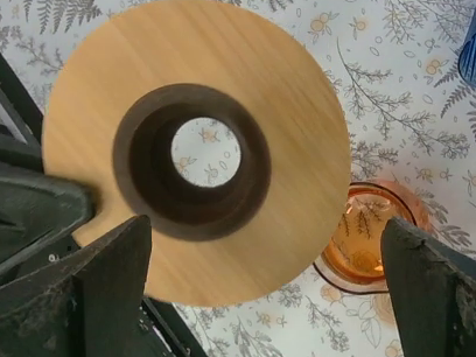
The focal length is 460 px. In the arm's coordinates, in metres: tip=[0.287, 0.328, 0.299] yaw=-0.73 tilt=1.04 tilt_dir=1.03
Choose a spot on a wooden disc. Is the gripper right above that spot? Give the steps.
Wooden disc: at (162, 54)
Where the gripper would land: (285, 227)
Offset right in the picture: about -0.036 m
Offset up in the picture: about 0.061 m
Picture right, in the arm's axes = (cos(yaw), sin(yaw)) = (cos(-0.73), sin(-0.73)) = (0.745, -0.667)
Picture up, in the arm's axes = (-sin(yaw), cos(yaw)) = (0.667, 0.745)
Move = offset right * picture right + offset up * picture up = -0.036 * (0.745, -0.667) + 0.061 * (0.667, 0.745) = (0.014, 0.069) m
Target = tip + move = (0.287, 0.328) + (0.014, 0.069) = (0.301, 0.397) m
Distance to move = sqrt(0.014^2 + 0.069^2) = 0.070 m
Lined up (within 0.02 m)? 0.070 >= 0.02, so no
